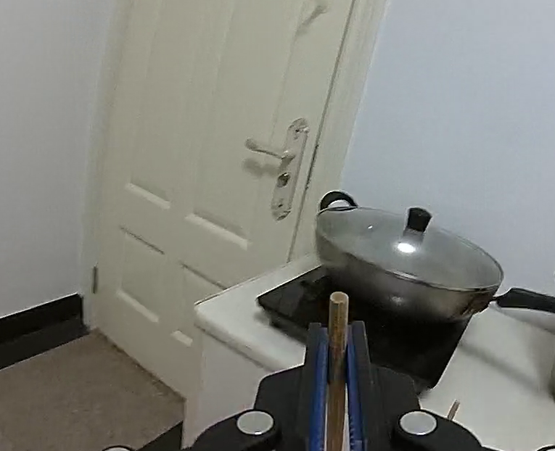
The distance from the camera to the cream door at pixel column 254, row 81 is 111.9 centimeters.
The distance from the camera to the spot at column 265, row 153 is 106.7 centimeters.
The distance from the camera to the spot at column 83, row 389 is 141.1 centimeters.
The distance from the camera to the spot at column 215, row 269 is 129.7 centimeters.
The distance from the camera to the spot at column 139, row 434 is 128.5 centimeters.
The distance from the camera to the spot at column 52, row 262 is 158.4 centimeters.
